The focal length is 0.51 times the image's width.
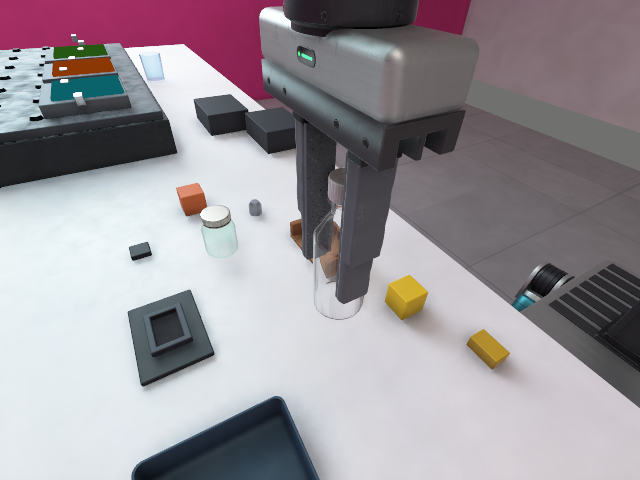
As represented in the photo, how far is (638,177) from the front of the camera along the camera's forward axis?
247.8 centimetres

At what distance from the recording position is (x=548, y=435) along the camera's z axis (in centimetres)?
38.3

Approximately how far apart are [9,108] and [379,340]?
99.3 centimetres

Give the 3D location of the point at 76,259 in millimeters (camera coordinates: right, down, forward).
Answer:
(-416, 33, 574)

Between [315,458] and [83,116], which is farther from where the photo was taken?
[83,116]

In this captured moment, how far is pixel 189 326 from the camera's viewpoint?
46.9cm

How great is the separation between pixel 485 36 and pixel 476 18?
0.260 metres

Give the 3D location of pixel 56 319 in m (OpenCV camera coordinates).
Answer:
(-0.377, 0.114, 0.481)

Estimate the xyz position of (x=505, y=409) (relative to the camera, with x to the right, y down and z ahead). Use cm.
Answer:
(22.3, 20.4, 40.4)

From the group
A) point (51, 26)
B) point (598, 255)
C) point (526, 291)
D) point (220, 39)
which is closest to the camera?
point (526, 291)

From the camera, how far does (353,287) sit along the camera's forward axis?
245 millimetres

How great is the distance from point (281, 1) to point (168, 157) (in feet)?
9.791

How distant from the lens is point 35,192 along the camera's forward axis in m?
0.726

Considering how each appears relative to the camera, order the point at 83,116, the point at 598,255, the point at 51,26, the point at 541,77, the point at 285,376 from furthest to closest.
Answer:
the point at 541,77, the point at 51,26, the point at 598,255, the point at 83,116, the point at 285,376

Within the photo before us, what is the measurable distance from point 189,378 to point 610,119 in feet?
14.460

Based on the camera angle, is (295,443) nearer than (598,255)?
Yes

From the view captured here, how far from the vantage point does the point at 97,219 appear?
0.660 meters

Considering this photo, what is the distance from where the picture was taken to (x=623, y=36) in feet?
10.016

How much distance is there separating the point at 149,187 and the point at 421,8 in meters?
4.307

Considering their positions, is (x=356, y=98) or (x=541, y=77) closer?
(x=356, y=98)

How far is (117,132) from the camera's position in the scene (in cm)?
78.8

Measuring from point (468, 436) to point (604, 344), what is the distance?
0.512 meters

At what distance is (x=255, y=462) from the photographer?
0.351m
